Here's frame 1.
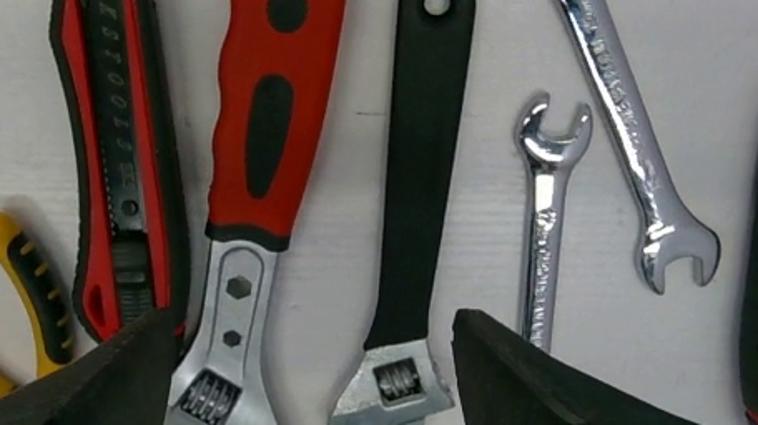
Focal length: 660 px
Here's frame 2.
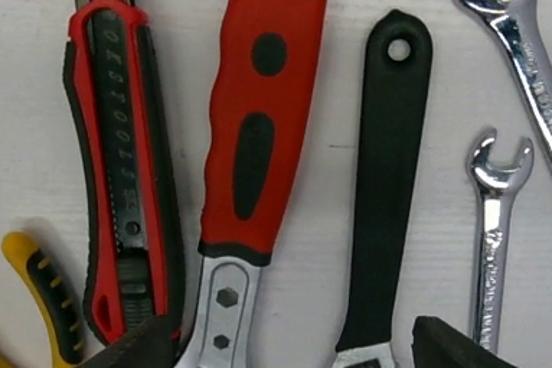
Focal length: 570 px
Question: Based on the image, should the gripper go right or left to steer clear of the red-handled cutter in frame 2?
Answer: right

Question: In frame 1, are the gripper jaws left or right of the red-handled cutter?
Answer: right

